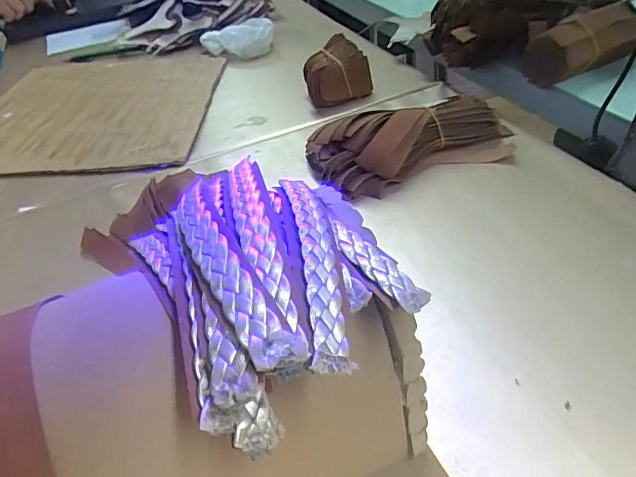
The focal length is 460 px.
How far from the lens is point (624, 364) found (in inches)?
10.69

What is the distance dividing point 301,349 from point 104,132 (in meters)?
0.465

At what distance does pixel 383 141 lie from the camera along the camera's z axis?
0.382 metres

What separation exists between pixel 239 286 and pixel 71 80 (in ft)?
2.045

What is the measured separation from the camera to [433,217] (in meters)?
0.369

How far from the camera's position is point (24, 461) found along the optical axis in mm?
158

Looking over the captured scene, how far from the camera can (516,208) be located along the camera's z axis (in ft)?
1.223

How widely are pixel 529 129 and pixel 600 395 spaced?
0.255 meters

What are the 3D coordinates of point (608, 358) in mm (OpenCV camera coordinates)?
(173, 71, 276)

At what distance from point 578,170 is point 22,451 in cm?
42.7

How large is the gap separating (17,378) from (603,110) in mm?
442

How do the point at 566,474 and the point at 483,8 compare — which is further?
the point at 483,8

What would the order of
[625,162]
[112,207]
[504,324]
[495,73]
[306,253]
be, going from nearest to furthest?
[306,253] < [504,324] < [625,162] < [112,207] < [495,73]

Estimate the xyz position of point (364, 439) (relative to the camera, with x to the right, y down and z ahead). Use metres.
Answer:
(0.021, 0.089, 0.205)

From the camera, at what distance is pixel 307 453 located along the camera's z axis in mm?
199

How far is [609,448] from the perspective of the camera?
0.770 feet

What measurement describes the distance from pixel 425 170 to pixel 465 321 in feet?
0.534

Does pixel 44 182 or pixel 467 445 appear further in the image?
pixel 44 182

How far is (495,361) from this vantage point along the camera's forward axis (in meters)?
0.275

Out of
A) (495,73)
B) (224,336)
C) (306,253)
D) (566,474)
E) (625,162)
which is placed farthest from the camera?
(495,73)

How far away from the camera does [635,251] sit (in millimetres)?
327

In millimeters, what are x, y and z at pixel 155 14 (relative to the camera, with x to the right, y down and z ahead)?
(-250, -345, 713)
